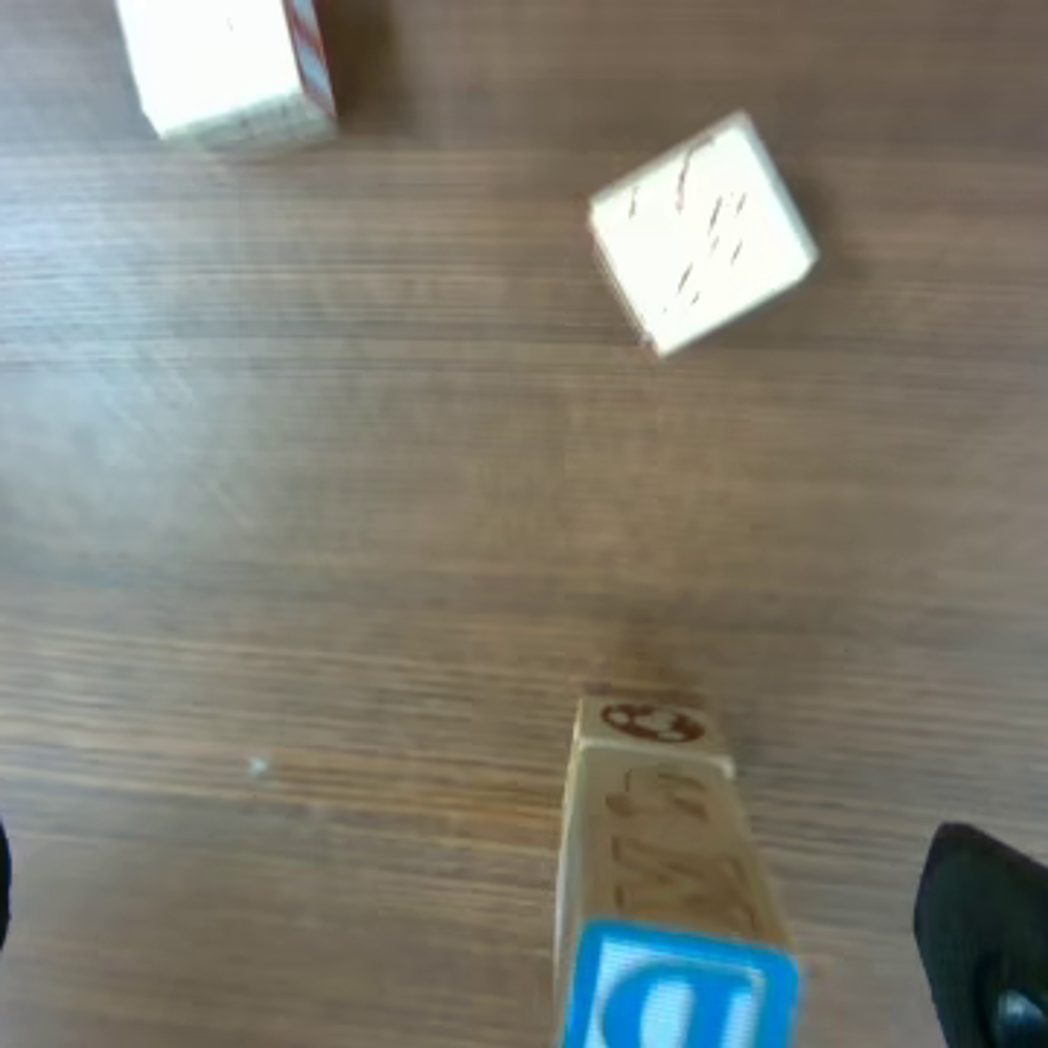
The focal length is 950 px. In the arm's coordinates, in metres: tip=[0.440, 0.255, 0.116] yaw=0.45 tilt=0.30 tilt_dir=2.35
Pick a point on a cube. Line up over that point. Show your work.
Cube: at (700, 234)
Where the gripper would land: (520, 595)
Offset right in the image ≈ 0.033 m
Offset up in the image ≈ 0.075 m
Image right, in the arm's axes = (cos(yaw), sin(yaw)) = (cos(0.45), sin(0.45)) = (0.900, 0.435)
Image up, in the arm's axes = (-sin(yaw), cos(yaw)) = (-0.435, 0.900)
Move = offset right × image right + offset up × image up = 0.033 × (0.900, 0.435) + 0.075 × (-0.435, 0.900) = (-0.003, 0.082) m
Goal = tip + move = (0.440, 0.255) + (-0.003, 0.082) = (0.437, 0.337) m
Length of the move = √((-0.003)² + 0.082²) = 0.082 m
Lined up to begin with (within 0.02 m)? 0.082 ≥ 0.02, so no
